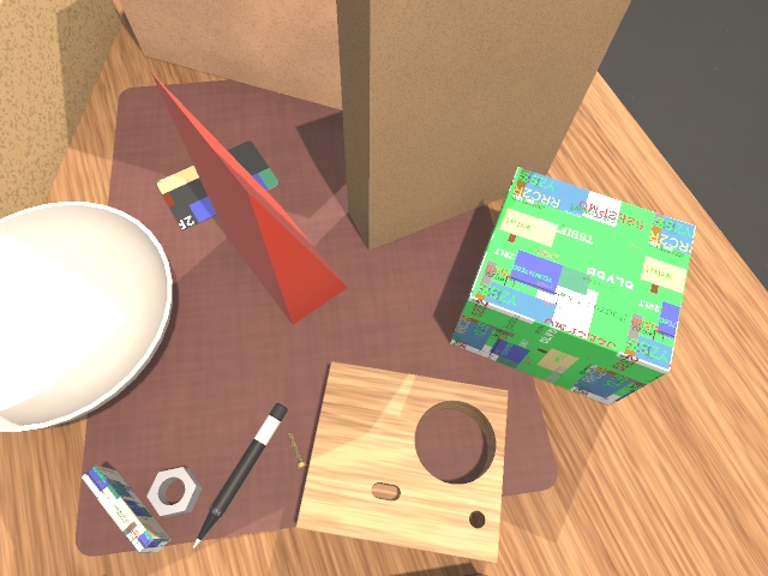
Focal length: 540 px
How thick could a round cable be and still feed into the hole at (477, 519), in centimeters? 1.0 centimeters
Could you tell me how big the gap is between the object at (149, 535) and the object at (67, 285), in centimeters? 3.1 centimeters
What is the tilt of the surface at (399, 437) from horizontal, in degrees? 0 degrees
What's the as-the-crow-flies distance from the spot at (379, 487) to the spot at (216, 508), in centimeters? 10.0 centimeters
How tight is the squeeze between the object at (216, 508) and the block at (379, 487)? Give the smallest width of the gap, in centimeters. 2.4 centimeters
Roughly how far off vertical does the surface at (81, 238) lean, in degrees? 46 degrees
